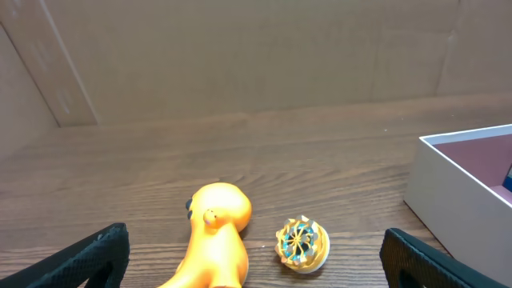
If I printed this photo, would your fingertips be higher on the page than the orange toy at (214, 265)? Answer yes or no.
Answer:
Yes.
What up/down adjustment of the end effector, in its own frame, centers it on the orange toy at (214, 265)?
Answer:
The TCP, moving up or down in the gripper's frame to center on the orange toy at (214, 265), needs to go 104 mm down.
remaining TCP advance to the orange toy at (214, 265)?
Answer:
Along where the gripper points, the separation between its tips and the orange toy at (214, 265) is 72 mm.
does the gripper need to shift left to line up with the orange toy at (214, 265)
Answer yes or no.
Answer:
yes
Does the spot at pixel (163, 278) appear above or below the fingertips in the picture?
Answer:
The spot at pixel (163, 278) appears below the fingertips in the picture.
